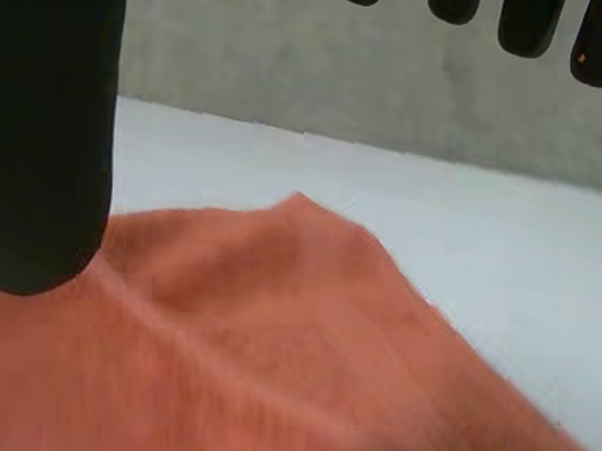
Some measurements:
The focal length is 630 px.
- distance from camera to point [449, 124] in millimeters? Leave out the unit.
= 731
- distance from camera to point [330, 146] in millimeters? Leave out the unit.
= 784
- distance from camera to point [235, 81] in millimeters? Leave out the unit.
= 871
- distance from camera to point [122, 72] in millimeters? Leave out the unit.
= 972
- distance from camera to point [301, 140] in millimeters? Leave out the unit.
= 810
